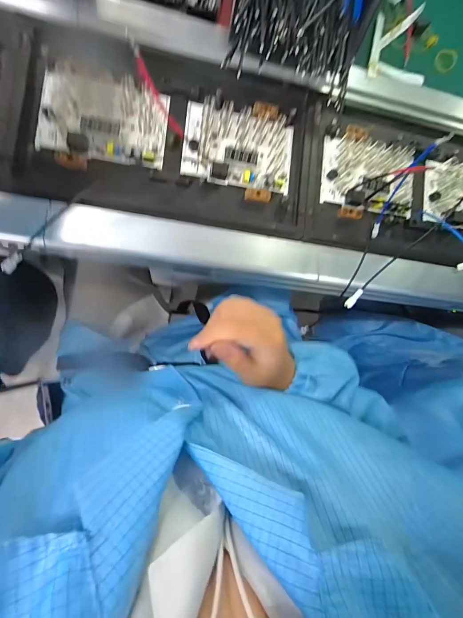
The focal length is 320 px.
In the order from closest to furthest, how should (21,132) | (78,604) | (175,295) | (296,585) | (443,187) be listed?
(78,604) < (296,585) < (21,132) < (443,187) < (175,295)

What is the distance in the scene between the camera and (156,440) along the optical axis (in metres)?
0.19

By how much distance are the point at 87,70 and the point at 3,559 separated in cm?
44.2

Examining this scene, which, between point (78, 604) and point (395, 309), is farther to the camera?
point (395, 309)

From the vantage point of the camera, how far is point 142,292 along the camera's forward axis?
55.4 cm

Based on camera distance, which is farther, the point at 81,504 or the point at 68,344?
the point at 68,344

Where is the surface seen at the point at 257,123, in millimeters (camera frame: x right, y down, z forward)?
(32, -230, 396)

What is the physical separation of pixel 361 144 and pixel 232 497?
43.4cm

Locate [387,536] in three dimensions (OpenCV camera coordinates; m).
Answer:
(0.098, 0.142, 0.199)

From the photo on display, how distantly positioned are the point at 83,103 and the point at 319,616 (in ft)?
1.57

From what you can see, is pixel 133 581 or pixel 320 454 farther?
pixel 320 454

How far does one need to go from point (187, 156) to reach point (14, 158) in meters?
0.18

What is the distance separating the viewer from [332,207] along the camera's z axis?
0.42 meters

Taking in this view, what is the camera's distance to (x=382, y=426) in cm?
34.9

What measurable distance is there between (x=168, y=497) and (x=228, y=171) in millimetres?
348

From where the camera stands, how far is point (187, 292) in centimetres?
56.4

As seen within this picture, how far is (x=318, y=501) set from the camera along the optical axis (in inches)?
8.20

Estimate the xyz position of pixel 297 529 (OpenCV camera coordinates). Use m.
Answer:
(0.034, 0.113, 0.163)

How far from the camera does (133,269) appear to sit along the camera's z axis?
538 mm

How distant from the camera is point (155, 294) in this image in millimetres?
556

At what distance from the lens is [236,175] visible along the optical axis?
1.294 ft

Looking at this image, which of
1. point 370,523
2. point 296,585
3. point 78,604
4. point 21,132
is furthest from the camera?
point 21,132

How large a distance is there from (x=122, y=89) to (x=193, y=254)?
0.24 metres
